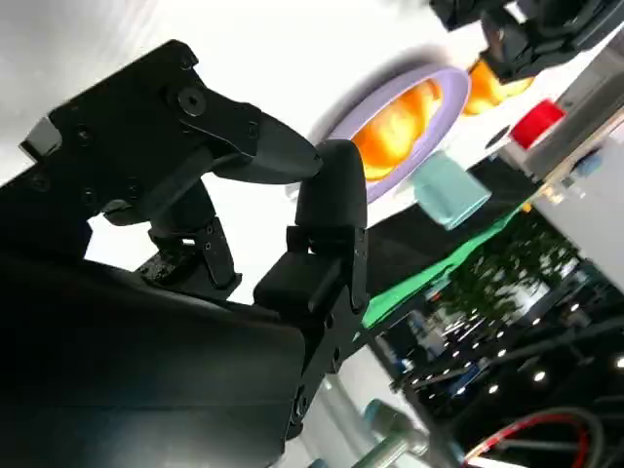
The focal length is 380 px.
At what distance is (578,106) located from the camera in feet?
5.757

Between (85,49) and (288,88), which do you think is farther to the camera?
(288,88)

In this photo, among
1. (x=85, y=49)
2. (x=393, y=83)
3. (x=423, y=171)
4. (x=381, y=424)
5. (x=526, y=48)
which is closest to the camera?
(x=85, y=49)

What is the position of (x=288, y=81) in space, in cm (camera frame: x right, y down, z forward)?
(-1.5, -9.7, 23.6)

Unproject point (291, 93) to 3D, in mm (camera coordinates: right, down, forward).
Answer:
(-14, -93, 246)

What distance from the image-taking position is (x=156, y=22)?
0.157m

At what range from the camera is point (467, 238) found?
1051mm

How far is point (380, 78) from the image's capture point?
0.298m

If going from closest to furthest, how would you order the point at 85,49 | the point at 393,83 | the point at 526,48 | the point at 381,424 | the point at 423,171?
1. the point at 85,49
2. the point at 526,48
3. the point at 393,83
4. the point at 423,171
5. the point at 381,424

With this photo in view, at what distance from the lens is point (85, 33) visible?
0.473 feet

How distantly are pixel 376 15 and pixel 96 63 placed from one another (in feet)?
0.545

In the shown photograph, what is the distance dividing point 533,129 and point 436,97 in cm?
52.7

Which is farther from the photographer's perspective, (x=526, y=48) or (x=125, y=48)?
(x=526, y=48)

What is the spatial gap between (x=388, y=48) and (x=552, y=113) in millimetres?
602

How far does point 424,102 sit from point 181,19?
206mm

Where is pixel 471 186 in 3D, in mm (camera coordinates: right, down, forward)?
(222, -71, 532)

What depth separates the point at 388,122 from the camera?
11.84 inches

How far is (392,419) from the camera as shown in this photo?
1378 millimetres

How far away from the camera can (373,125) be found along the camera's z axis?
299mm

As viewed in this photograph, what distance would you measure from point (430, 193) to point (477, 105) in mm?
159

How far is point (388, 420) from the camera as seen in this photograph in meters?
1.381
